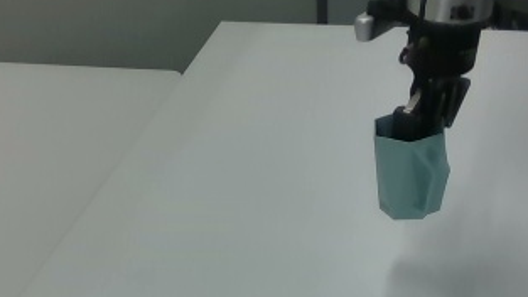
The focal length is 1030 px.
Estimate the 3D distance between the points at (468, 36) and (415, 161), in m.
0.164
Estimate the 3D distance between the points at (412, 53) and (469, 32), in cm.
6.2
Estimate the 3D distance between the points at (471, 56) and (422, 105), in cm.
7.2
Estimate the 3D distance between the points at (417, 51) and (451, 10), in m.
0.062
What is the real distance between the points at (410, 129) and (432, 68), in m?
0.071
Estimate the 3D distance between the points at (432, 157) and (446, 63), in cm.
13.7
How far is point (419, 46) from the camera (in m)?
1.096
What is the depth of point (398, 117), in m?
1.126
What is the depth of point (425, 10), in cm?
106.4
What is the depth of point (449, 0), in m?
1.045
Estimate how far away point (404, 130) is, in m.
1.147
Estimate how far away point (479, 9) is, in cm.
105.4
